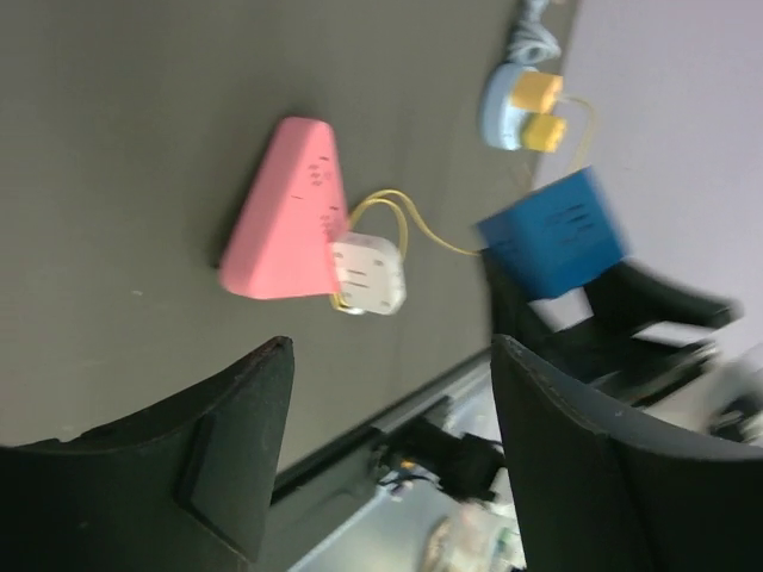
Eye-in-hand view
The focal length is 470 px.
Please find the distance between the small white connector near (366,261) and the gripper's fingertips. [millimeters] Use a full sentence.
The distance separating the small white connector near (366,261) from the fingertips is 211 millimeters.
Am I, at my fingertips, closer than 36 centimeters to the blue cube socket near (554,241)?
Yes.
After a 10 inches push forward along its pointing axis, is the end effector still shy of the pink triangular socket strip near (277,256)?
No.
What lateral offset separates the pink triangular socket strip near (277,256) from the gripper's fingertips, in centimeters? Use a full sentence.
Compared with the fingertips, the pink triangular socket strip near (277,256) sits off to the side by 7.8 centimeters to the left.
